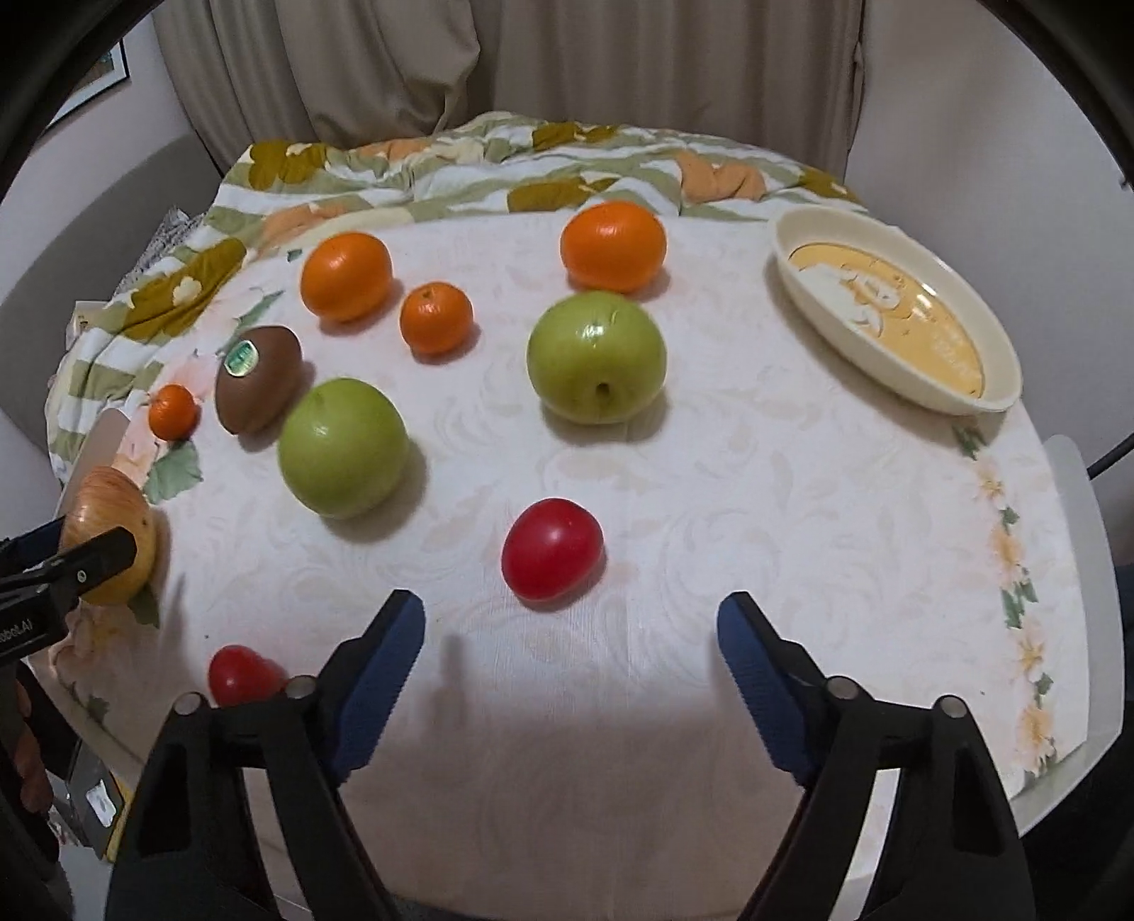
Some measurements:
### Which side of the small red tomato @ (553, 545) is the kiwi on, left or right?
[1] right [2] left
[2] left

### If I put my fingers on the right side of the small red tomato @ (553, 545), from the camera's view, are they between the small red tomato @ (553, 545) and the kiwi?
[1] yes [2] no
[2] no

